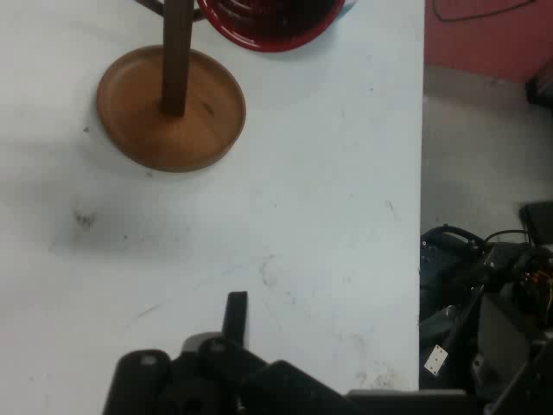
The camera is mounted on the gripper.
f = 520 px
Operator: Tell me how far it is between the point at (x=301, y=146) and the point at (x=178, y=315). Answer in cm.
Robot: 22.3 centimeters or so.
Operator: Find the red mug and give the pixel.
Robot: (x=272, y=21)
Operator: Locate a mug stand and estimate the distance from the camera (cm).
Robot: (x=170, y=108), 52.2 centimeters
